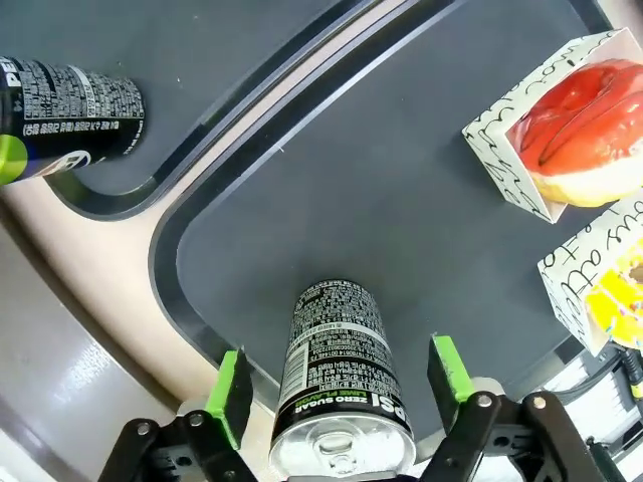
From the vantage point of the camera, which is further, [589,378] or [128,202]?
[589,378]

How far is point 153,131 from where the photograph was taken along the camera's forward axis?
19.1cm

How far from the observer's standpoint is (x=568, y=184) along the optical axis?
0.124 meters

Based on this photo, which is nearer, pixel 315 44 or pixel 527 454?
pixel 527 454

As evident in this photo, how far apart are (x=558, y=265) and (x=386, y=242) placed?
11.4cm

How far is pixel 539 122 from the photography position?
0.137m

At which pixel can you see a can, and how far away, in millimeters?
(342, 371), 129 millimeters

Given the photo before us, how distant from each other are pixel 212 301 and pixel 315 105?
13.7 centimetres

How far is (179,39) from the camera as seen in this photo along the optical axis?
0.571 feet

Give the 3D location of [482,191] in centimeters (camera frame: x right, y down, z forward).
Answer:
(9.6, -3.3, 20.1)

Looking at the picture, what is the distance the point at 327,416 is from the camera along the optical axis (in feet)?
0.358

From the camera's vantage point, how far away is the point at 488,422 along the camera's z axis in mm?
83

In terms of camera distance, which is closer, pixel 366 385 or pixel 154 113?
pixel 366 385

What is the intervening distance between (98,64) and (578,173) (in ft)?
0.863

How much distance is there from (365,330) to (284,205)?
8.7 cm

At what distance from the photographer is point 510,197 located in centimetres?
18.8

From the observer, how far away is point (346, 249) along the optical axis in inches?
8.46

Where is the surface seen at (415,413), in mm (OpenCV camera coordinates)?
(73, 130, 257)
